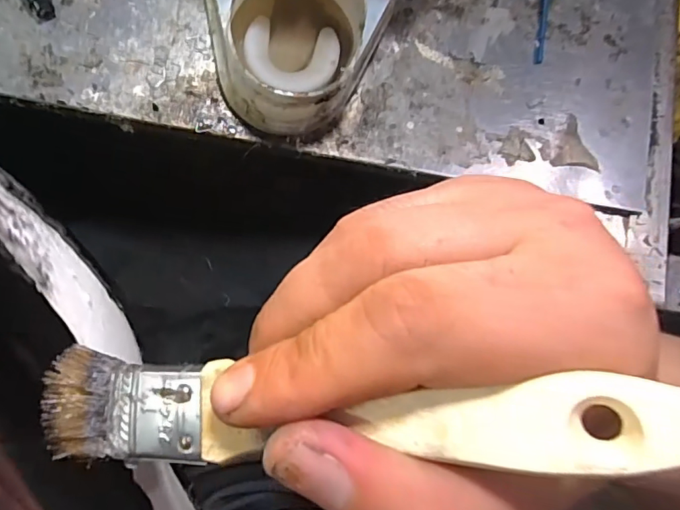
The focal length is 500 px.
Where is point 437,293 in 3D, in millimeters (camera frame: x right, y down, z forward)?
(18, 7, 98)

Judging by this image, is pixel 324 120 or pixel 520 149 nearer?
pixel 324 120

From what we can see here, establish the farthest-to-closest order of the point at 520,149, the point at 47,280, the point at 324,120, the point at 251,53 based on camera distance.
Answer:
1. the point at 520,149
2. the point at 324,120
3. the point at 251,53
4. the point at 47,280

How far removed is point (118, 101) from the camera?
1.096 ft

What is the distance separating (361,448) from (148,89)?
319 millimetres

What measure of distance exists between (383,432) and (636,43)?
452 millimetres

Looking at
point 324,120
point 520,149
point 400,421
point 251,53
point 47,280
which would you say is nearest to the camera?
point 400,421

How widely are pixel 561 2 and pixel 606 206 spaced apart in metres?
0.17

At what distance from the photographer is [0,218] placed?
13.6cm

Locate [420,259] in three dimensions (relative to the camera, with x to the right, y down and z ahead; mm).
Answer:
(16, 1, 108)

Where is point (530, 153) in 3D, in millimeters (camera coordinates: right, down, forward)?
(146, -81, 404)

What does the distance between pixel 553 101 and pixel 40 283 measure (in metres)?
0.40

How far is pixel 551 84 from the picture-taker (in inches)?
16.20

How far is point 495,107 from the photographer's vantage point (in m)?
0.40

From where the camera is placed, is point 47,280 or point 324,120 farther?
point 324,120

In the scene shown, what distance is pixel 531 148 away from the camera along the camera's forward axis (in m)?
0.40

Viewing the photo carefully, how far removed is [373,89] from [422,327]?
31.7 cm

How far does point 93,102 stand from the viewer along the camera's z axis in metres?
0.33

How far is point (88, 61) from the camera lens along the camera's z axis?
0.33m

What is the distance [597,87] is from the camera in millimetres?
423

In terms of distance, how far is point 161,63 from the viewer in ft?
1.12

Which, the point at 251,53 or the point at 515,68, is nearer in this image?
the point at 251,53
